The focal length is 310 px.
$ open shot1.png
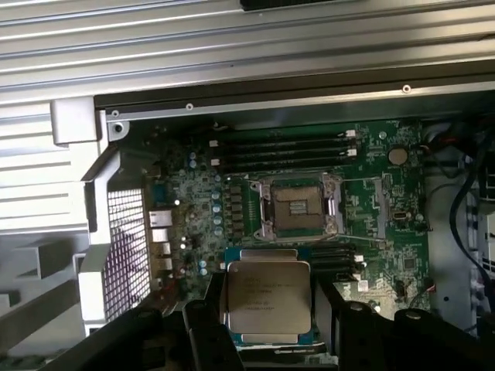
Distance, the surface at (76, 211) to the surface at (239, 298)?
5.9 inches
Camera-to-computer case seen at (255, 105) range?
7.8 inches
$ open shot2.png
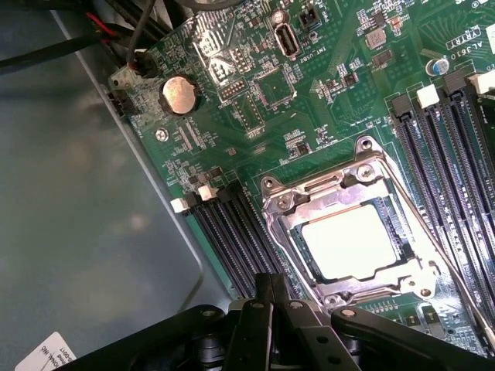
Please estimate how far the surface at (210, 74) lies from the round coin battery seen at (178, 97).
0.9 inches
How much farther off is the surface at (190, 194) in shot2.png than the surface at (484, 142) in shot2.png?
1.5 inches
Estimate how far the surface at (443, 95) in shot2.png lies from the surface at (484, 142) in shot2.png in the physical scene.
1.2 inches
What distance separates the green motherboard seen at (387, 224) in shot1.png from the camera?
13.6 inches
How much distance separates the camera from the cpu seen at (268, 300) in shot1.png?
5.5 inches
